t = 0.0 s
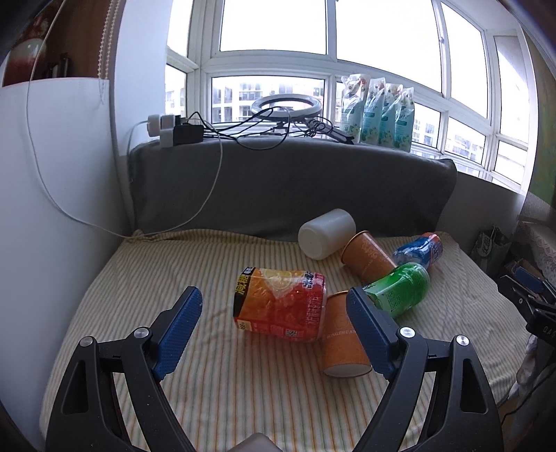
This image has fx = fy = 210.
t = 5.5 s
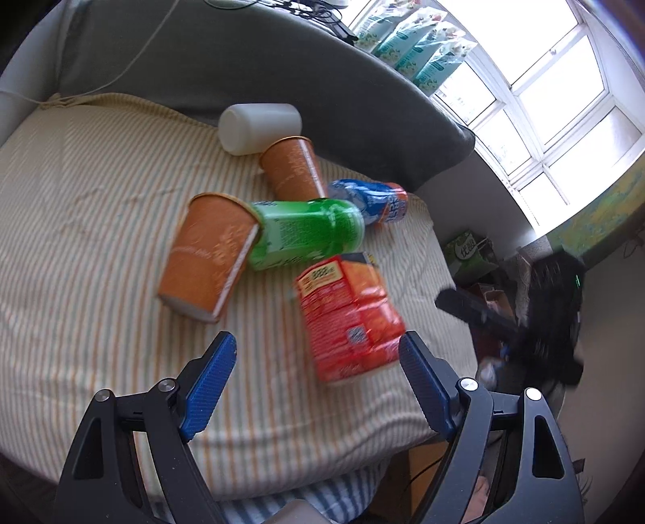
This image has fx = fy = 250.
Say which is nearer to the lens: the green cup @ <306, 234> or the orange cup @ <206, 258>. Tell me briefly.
The orange cup is closest.
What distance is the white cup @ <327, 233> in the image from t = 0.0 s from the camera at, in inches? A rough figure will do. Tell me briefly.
About 14 in from the camera.
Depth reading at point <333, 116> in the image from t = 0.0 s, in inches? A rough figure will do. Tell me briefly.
41 in or so.
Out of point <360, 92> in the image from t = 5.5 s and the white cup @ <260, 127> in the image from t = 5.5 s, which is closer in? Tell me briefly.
Going with the white cup @ <260, 127> in the image from t = 5.5 s.
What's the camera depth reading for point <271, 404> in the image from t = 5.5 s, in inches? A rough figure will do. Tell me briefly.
About 7 in.
